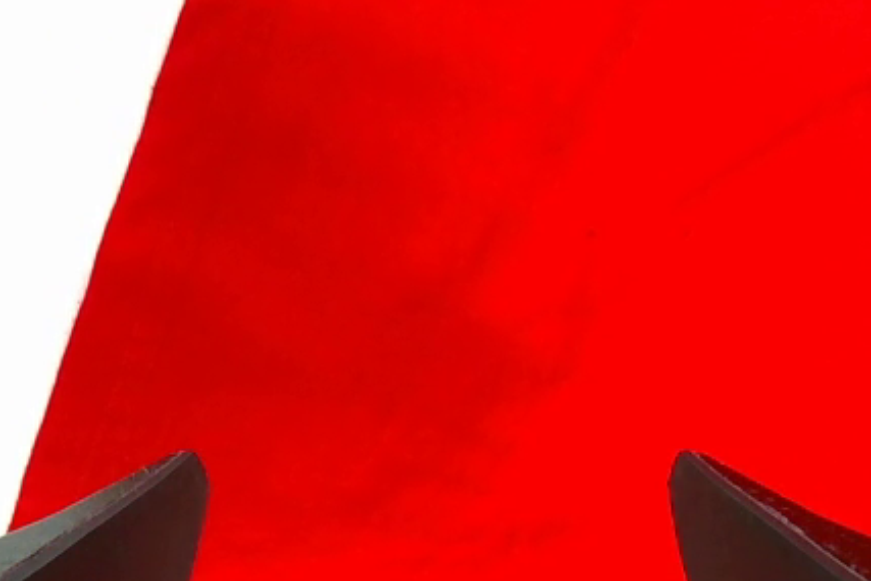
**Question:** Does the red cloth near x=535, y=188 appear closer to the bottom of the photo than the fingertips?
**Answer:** no

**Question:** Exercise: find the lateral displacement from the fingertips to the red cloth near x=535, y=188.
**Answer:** 2.6 centimeters right

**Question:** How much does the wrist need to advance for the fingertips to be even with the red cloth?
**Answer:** 9.0 centimeters

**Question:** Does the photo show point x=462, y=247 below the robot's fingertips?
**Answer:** no

